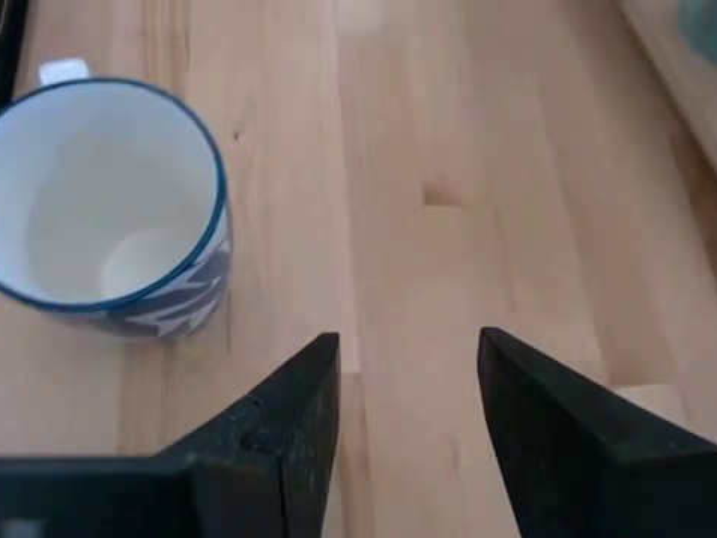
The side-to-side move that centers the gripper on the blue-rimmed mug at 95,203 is 13 cm to the left.
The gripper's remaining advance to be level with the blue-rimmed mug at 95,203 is 12 cm.
